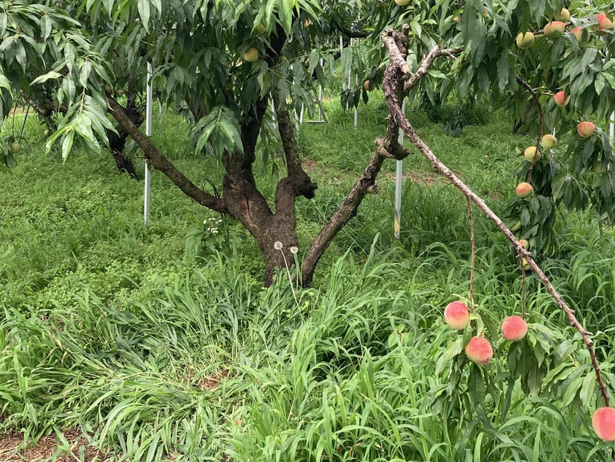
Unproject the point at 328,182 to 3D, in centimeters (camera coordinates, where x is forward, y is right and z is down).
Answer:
(483, 17, -39)

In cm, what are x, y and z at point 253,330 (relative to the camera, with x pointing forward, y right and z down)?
(260, -22, 41)

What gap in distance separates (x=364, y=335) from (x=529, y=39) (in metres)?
1.32

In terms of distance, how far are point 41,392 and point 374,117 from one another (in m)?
4.92

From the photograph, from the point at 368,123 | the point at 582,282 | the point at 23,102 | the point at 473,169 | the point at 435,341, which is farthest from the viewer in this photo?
the point at 368,123

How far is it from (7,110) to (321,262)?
1.65m

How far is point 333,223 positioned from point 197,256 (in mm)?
929

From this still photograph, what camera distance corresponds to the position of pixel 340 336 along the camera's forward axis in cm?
251

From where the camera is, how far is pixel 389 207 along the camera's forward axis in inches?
152

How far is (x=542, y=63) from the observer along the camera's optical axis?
89.0 inches

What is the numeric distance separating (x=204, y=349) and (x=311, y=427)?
806mm

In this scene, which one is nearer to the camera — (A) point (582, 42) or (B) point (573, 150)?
(A) point (582, 42)

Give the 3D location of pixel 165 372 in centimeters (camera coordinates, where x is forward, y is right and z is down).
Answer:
(249, -56, 55)

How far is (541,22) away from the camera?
2051mm

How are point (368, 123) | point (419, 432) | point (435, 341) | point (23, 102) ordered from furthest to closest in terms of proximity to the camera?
point (368, 123), point (23, 102), point (435, 341), point (419, 432)

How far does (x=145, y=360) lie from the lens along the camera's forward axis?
259 cm

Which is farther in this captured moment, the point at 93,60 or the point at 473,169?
the point at 473,169

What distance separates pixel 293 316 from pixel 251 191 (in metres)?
0.92

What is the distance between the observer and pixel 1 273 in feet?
10.7

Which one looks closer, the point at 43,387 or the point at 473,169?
the point at 43,387

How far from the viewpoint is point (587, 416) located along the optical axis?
4.98 feet

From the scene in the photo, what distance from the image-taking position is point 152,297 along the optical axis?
2.88 m

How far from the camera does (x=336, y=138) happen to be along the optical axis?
6.01m
